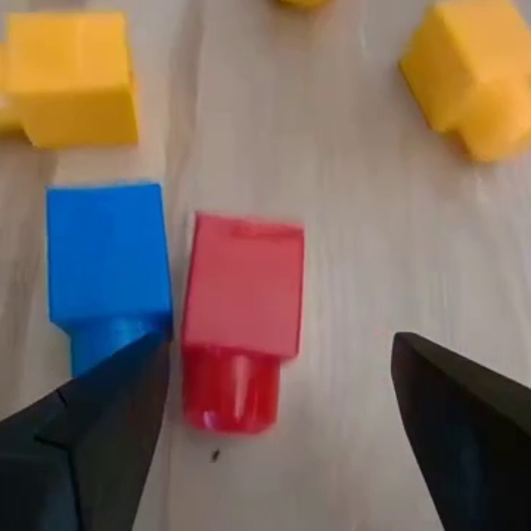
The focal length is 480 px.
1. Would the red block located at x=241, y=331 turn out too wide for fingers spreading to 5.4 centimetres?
no
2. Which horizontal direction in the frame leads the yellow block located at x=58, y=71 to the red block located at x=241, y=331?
right
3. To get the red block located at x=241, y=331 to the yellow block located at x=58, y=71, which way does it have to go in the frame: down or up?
up
